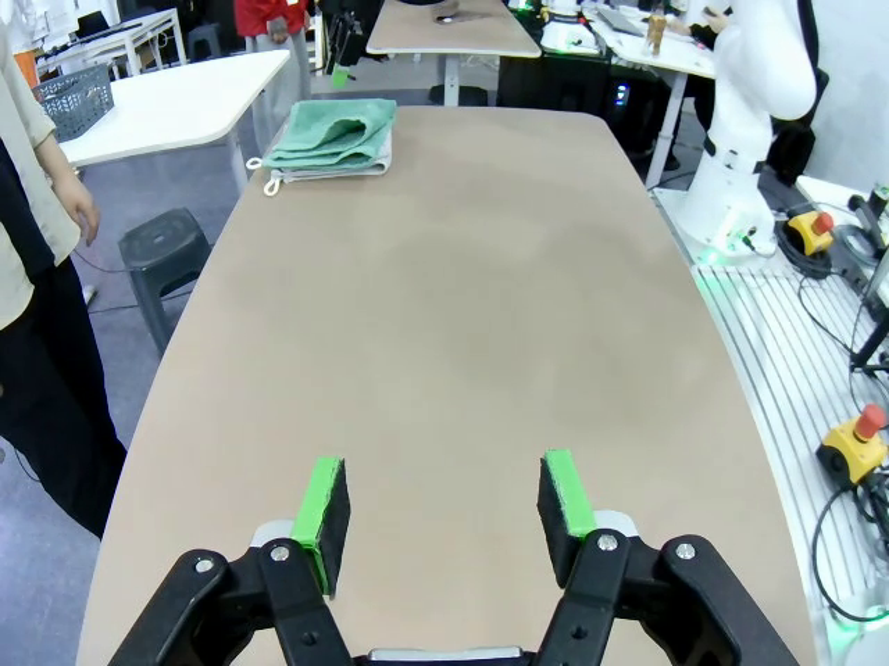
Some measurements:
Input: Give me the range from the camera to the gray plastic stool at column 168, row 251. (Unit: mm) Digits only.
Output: 1336
